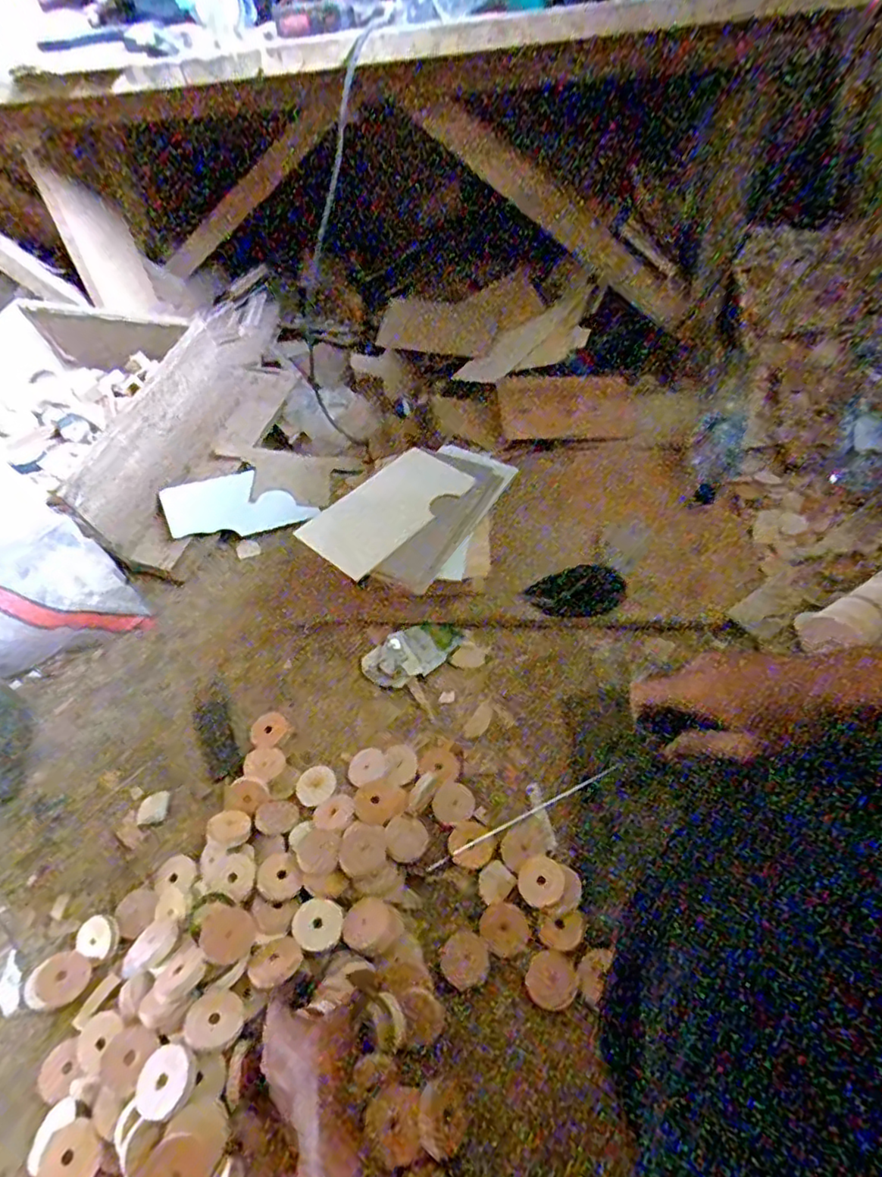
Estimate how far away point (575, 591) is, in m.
0.900
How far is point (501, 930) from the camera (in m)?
0.646
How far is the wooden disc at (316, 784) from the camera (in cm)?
75.9
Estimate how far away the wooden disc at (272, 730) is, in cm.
81.4
